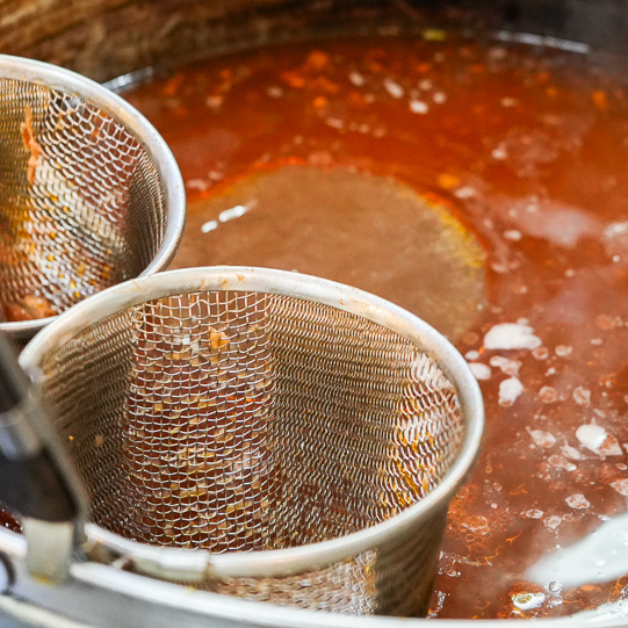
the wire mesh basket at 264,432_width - 5.3 in
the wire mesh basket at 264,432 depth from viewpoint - 24.2 in
